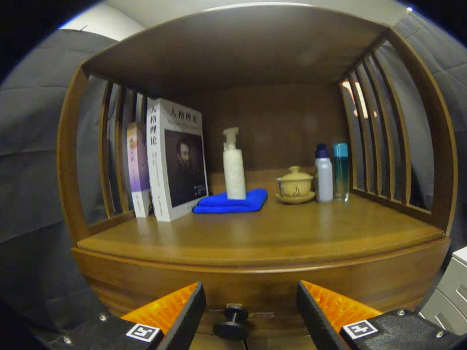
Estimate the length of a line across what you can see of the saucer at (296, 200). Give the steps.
Actual size ≈ 7.7 cm
Edge pixels: (278, 199), (314, 196)
Apparent size = √((314 - 278)² + (199 - 196)²) = 36 px
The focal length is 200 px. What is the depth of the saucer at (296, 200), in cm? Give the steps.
Depth = focal length · actual size / apparent size = 200 · 7.7 / 36 = 42.8 cm
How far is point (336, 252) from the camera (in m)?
0.175
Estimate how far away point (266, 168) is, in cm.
51.4
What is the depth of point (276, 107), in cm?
47.5
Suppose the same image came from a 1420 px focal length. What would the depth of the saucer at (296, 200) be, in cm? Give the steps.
Depth = focal length · actual size / apparent size = 1420 · 7.7 / 36 = 303.7 cm
